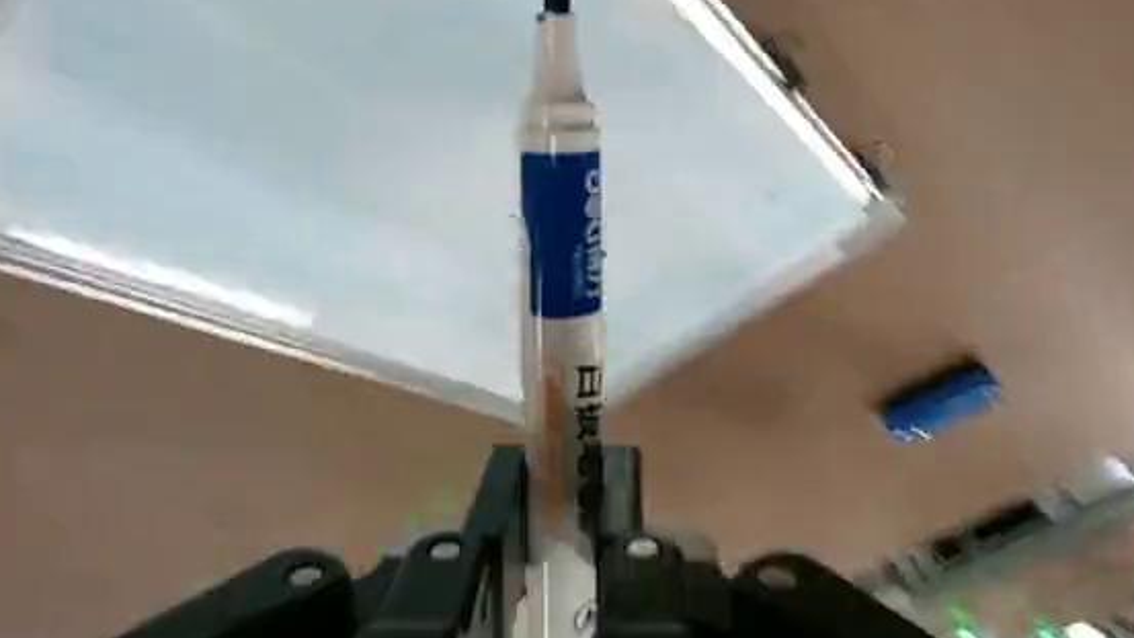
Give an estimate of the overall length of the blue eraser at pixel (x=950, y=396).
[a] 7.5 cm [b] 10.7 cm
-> [b]
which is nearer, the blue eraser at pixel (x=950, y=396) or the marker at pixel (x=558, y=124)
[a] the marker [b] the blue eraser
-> [a]
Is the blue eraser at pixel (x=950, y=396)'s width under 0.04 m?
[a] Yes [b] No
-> [b]
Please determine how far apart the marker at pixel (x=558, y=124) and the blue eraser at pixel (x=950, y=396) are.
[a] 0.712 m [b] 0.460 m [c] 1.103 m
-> [a]
